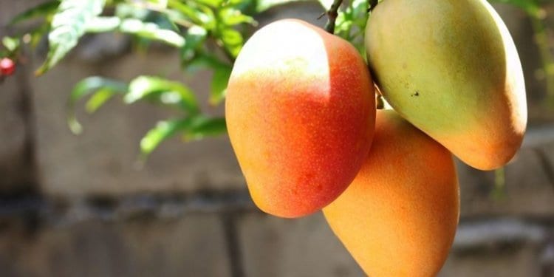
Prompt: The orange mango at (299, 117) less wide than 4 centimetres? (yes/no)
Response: no

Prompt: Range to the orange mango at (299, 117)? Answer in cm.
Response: about 55.2 centimetres

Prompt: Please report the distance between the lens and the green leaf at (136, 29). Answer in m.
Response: about 0.743 metres

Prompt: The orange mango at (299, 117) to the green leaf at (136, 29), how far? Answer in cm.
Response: about 22.6 centimetres

